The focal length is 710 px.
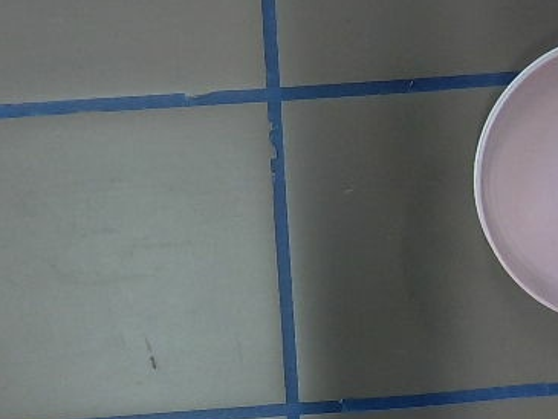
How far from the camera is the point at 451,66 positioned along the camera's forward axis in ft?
1.70

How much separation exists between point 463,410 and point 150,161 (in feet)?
1.00

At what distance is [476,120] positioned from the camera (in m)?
0.52

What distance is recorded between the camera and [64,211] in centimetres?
52.6

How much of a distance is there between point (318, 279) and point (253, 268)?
0.05 meters

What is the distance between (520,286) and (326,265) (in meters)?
0.14

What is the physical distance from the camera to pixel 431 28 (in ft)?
1.69

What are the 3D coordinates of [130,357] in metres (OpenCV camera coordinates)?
(-0.112, 0.112, 0.539)

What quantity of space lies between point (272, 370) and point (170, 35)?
26.1 centimetres

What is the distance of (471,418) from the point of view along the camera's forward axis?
54.8 centimetres

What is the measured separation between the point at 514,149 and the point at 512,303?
0.12 meters

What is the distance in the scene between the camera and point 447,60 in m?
0.52

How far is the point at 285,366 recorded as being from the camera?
54.2 centimetres

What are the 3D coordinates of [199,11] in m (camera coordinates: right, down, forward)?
(-0.057, -0.143, 0.512)

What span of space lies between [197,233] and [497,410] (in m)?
0.27

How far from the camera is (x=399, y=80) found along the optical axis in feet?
1.70

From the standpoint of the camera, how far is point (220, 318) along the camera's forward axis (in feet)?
1.76

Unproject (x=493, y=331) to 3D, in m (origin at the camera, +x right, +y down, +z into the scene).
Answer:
(0.164, 0.093, 0.539)
